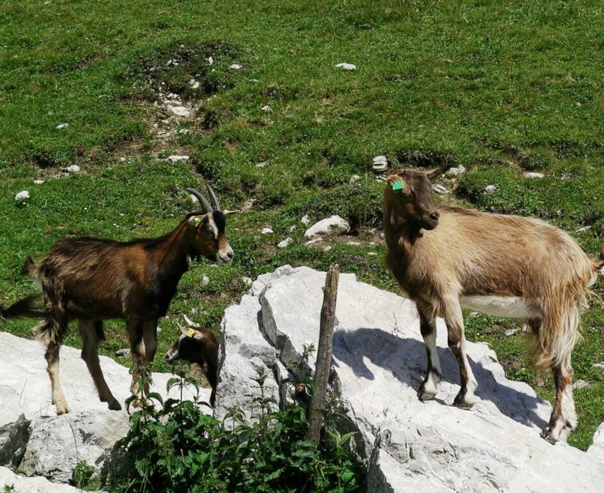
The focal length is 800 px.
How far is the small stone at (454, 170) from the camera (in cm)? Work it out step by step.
Edges: (446, 174), (466, 168)
Physical span ~ 40.3 cm
Span in the image = sqrt((466 - 446)**2 + (174 - 168)**2) = 21 px
Depth = focal length * physical span / span in the image = 800 * 40.3 / 21 = 1535.2 cm
